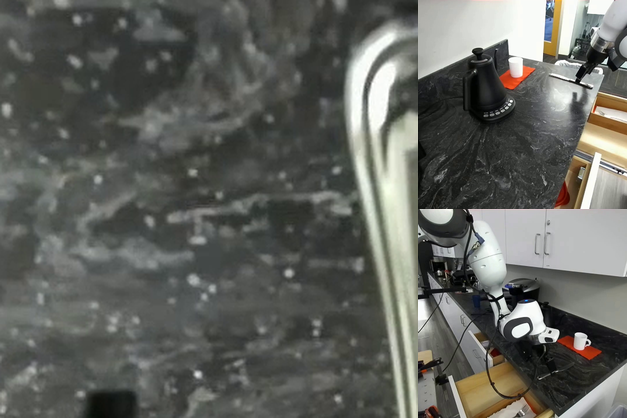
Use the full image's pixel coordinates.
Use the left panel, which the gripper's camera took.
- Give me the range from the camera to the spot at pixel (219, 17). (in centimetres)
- 16 cm.
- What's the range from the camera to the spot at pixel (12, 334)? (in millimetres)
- 199 mm.
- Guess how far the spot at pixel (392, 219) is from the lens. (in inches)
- 7 in.
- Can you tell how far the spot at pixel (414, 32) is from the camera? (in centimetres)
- 15 cm.
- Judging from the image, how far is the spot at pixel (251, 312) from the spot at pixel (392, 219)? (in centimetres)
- 3 cm.
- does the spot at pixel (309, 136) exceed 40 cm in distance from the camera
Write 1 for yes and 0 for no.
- 0
